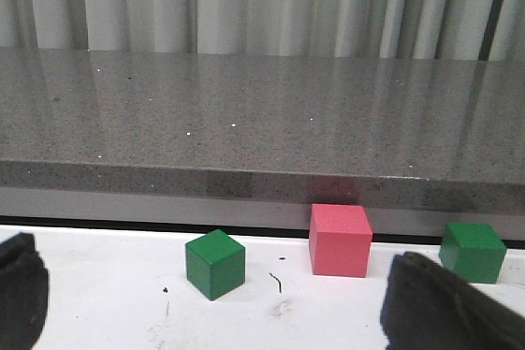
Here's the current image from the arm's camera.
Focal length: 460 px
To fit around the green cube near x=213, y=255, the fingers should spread 0.073m.
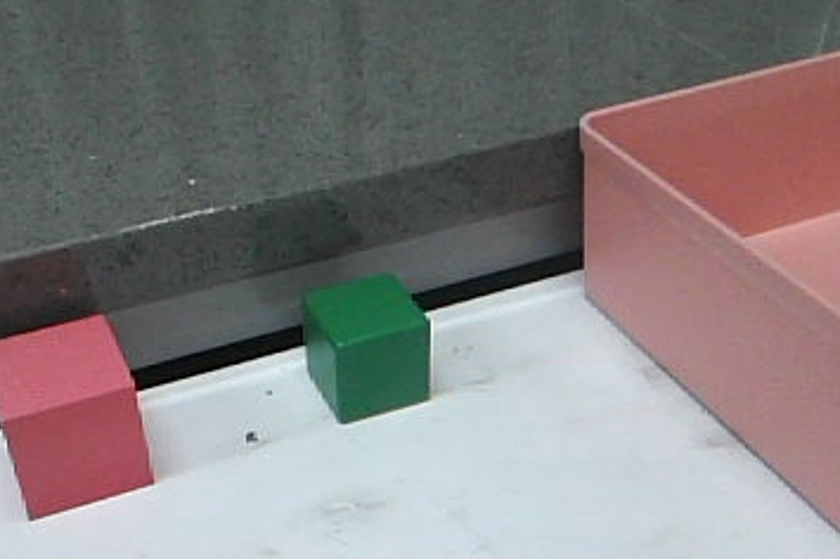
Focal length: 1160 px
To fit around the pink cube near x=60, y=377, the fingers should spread 0.058m.
